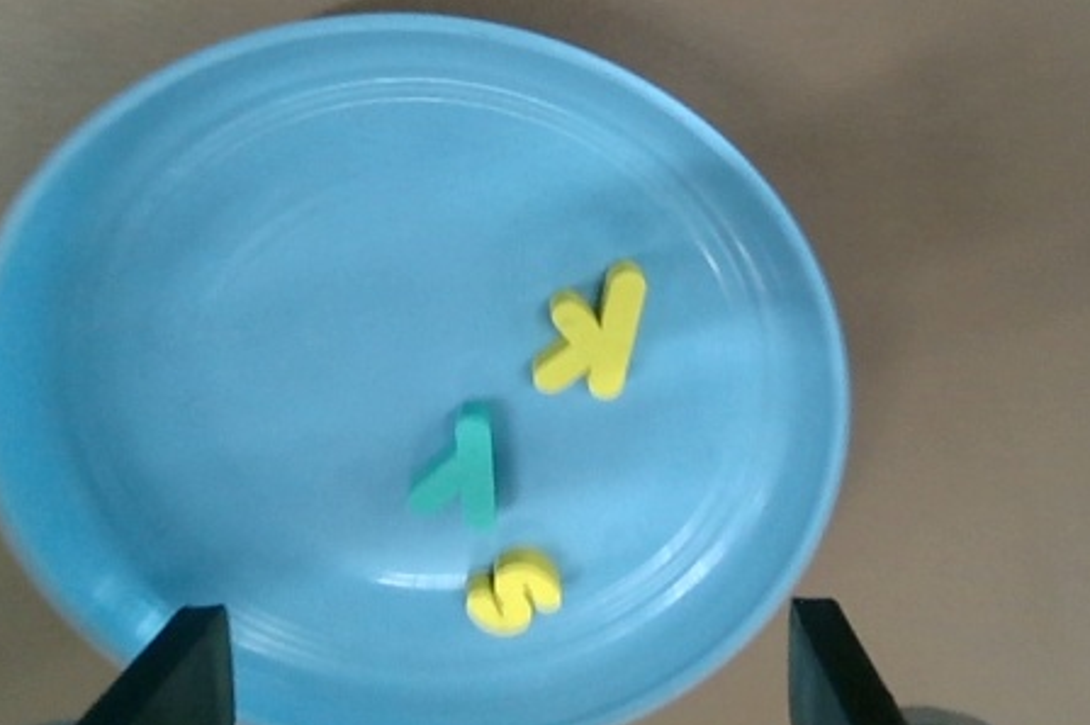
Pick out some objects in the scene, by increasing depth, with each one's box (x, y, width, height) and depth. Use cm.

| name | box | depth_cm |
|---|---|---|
| yellow foam letter | [533, 260, 114, 141] | 22.2 |
| yellow foam letter | [467, 550, 95, 87] | 25.0 |

